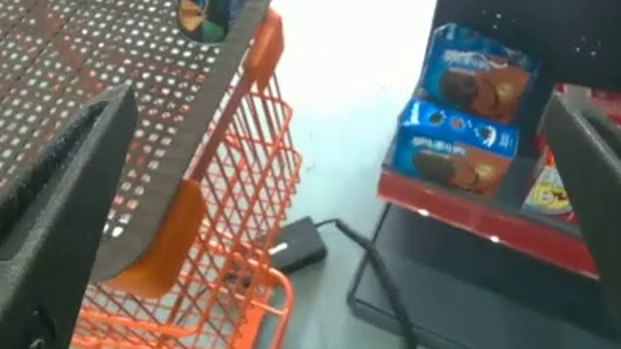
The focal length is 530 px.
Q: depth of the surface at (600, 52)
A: 0.686 m
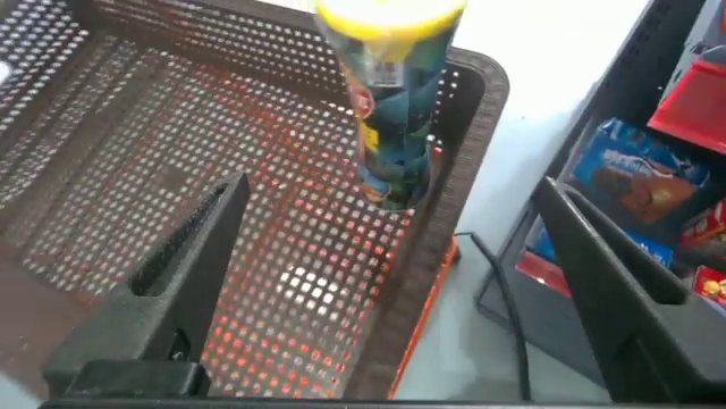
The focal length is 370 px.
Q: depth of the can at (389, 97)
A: 0.172 m
